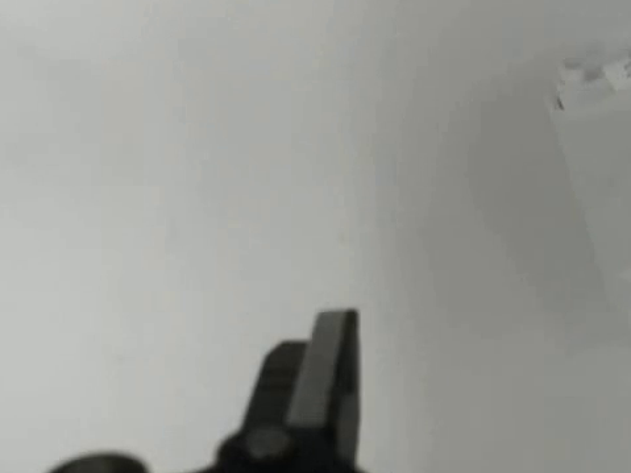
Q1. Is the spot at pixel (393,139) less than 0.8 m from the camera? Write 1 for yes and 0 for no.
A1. 1

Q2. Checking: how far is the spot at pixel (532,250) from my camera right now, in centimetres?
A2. 51.3 cm.

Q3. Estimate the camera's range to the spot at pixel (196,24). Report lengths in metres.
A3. 0.504 m.

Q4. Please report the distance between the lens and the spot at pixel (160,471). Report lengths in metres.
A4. 0.604 m.

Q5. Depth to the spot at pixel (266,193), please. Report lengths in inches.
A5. 20.8 in.

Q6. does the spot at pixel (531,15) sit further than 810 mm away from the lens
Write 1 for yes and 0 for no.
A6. 0

